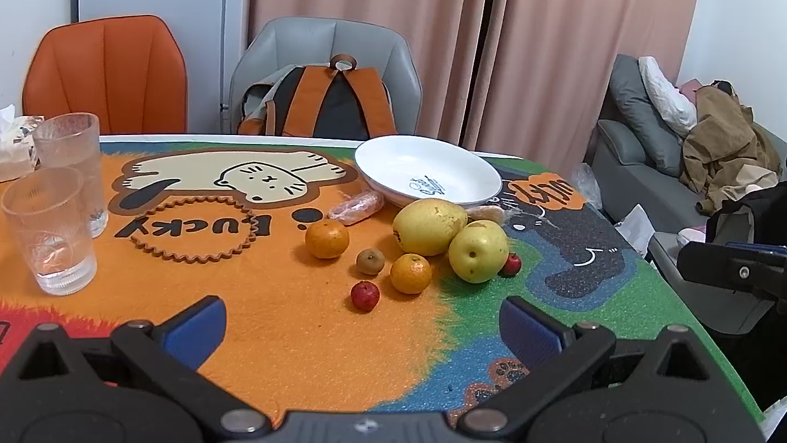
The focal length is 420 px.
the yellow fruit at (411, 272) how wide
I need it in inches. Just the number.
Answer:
1.6
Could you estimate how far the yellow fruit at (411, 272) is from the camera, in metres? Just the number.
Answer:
0.380
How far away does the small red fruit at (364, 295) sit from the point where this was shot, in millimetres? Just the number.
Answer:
362
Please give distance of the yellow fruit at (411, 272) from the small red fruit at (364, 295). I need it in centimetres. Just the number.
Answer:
5.0
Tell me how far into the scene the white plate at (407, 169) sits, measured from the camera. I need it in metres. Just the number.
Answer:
0.612
